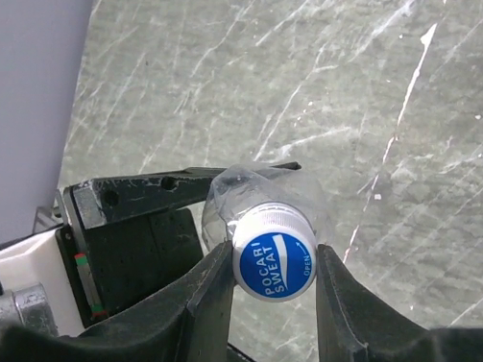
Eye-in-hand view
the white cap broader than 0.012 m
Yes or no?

yes

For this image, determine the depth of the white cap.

about 0.136 m

